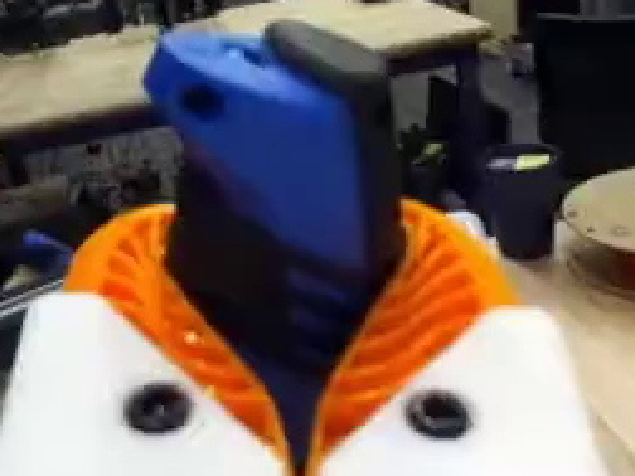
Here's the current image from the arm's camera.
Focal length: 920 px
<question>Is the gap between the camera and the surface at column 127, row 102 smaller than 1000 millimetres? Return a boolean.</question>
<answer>false</answer>
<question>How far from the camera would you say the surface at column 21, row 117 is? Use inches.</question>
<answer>88.1 inches or so.</answer>
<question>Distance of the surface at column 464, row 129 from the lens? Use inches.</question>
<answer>Roughly 110.1 inches from the viewpoint.</answer>
